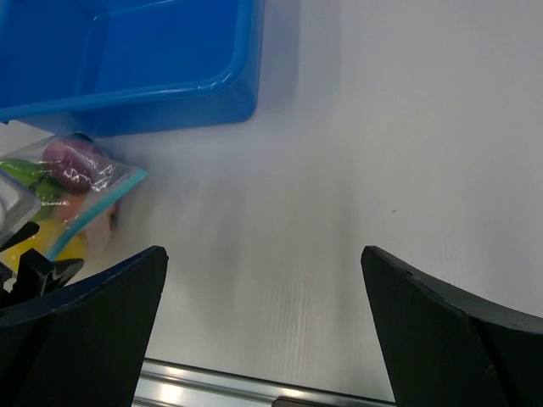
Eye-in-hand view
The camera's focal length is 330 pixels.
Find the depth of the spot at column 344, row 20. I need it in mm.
About 456 millimetres from the camera.

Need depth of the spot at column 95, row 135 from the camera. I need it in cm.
Close to 50.9 centimetres.

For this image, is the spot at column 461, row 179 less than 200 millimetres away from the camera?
No.

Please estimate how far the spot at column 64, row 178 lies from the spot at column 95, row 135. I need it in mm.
Best guess: 148 millimetres.

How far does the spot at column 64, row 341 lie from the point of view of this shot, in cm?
It's roughly 7.4 centimetres from the lens.

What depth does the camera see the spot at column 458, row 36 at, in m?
I'd estimate 0.404 metres.

